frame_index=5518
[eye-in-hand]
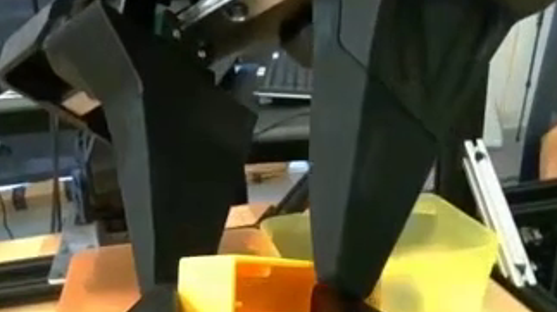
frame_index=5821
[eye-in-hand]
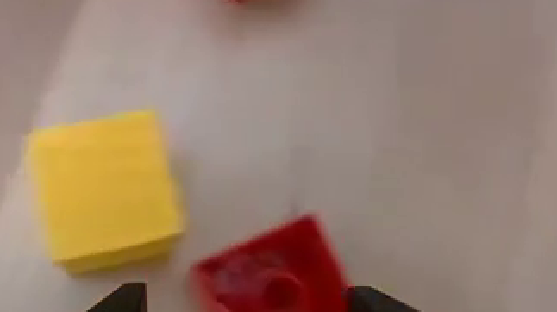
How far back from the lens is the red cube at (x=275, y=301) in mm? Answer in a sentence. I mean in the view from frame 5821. Relative to the camera, the red cube at (x=275, y=301) sits at a depth of 128 millimetres.
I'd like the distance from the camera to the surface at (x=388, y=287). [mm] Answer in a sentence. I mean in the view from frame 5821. From the look of it, the surface at (x=388, y=287) is 158 millimetres from the camera.
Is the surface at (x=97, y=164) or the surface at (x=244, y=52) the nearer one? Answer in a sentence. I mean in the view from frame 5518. In the comparison between the surface at (x=97, y=164) and the surface at (x=244, y=52), the closer to the camera is the surface at (x=244, y=52).
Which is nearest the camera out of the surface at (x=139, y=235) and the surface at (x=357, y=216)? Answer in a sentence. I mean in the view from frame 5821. Weighing the surface at (x=139, y=235) against the surface at (x=357, y=216) for camera distance, the nearer is the surface at (x=139, y=235).
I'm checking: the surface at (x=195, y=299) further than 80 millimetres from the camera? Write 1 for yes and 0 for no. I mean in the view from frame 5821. 1
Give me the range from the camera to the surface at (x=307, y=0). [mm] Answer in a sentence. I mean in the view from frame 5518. The surface at (x=307, y=0) is at a depth of 152 millimetres.
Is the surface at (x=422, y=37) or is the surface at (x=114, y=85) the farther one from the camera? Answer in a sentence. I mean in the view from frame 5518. Seen from the camera, of the surface at (x=422, y=37) and the surface at (x=114, y=85) the further one is the surface at (x=114, y=85).
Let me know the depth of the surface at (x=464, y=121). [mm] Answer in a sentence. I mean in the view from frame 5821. From where the picture was taken, the surface at (x=464, y=121) is about 177 millimetres away.
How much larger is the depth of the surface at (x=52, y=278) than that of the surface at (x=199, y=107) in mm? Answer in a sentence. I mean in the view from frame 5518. Measured from the camera, the surface at (x=52, y=278) sits behind the surface at (x=199, y=107) by 404 millimetres.
